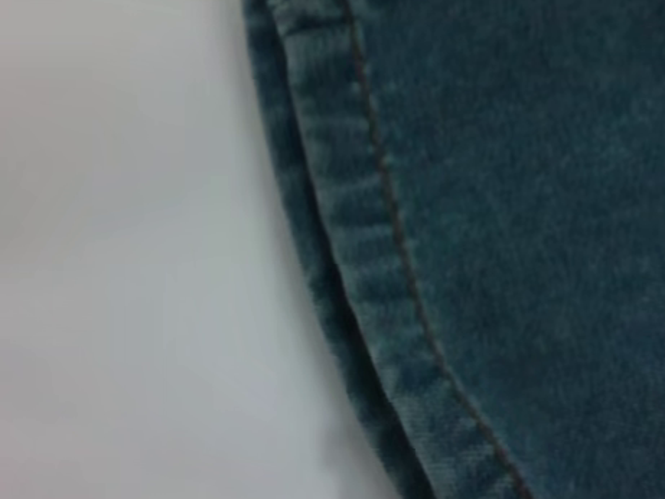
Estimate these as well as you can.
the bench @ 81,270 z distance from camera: 21.2 centimeters
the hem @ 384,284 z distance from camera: 20.3 centimeters
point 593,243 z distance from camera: 19.5 centimeters
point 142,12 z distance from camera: 20.9 centimeters
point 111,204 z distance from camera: 21.1 centimeters
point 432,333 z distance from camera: 20.0 centimeters
